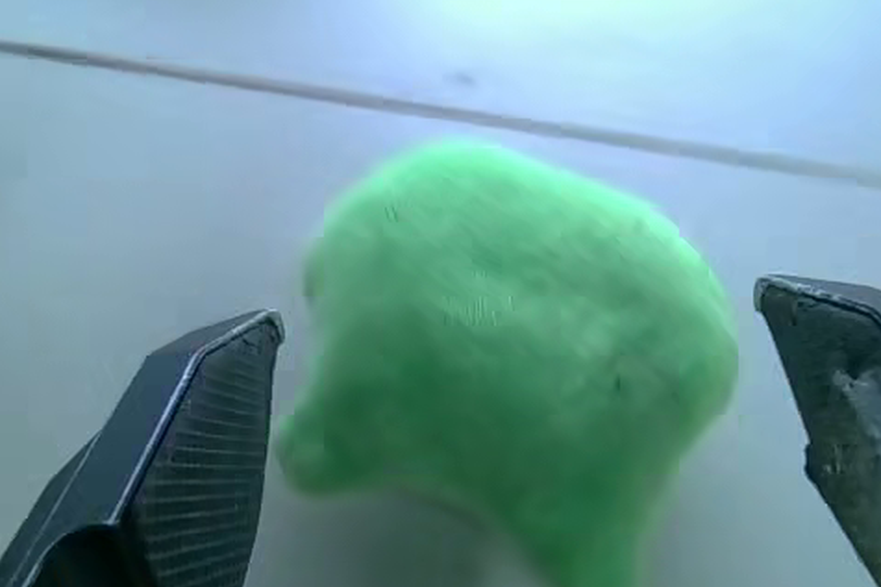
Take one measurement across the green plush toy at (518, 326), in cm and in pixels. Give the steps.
True size ~ 6.2 cm
Edge pixels: (438, 500), (586, 179)
Size in the image = sqrt((586 - 438)**2 + (500 - 179)**2) = 353 px
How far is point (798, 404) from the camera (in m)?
0.093
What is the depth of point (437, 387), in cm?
10.8
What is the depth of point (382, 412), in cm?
11.1
